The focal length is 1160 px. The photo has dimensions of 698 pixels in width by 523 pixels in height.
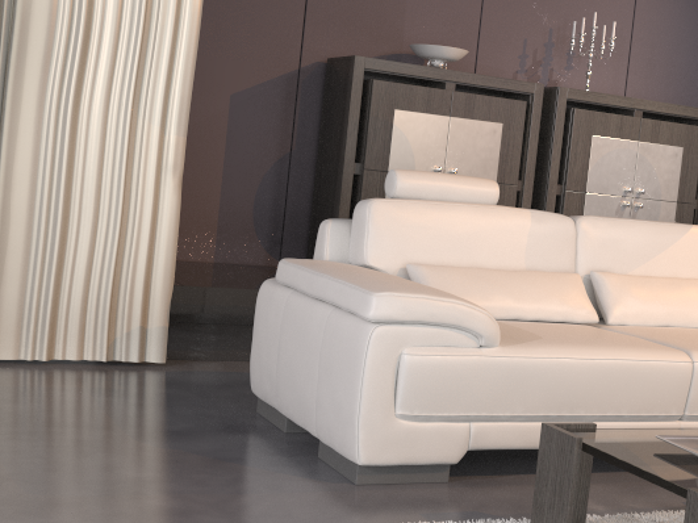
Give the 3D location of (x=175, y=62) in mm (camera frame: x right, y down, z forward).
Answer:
(-659, -760, 4470)

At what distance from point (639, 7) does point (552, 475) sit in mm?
4493

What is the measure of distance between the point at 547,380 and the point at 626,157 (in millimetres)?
3185

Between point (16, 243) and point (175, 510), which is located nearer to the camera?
point (175, 510)

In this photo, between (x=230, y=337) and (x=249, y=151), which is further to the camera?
(x=249, y=151)

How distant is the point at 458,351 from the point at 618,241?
4.02 feet

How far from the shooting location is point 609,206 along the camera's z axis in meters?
6.18

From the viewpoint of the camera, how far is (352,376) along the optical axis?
313cm

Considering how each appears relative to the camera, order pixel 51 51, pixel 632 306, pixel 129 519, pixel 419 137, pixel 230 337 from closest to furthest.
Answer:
pixel 129 519
pixel 632 306
pixel 51 51
pixel 230 337
pixel 419 137

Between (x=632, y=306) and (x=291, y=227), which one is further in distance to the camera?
(x=291, y=227)

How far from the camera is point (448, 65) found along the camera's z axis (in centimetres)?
618

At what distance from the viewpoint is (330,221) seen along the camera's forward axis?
12.8 feet

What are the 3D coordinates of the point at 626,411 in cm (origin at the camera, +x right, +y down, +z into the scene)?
(82, 45, 342)

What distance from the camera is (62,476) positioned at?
3.00 m

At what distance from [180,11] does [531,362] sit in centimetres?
207

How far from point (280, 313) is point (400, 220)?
1.64ft

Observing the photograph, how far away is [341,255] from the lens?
3879 mm

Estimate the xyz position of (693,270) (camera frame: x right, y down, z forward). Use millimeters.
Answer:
(1283, 33, 4268)

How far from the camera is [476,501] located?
3.10 meters

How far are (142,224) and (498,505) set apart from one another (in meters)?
1.99

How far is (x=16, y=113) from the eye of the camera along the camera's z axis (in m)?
4.25

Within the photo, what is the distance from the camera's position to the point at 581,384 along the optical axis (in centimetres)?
333

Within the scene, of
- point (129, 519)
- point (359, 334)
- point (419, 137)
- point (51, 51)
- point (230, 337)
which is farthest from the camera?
point (419, 137)
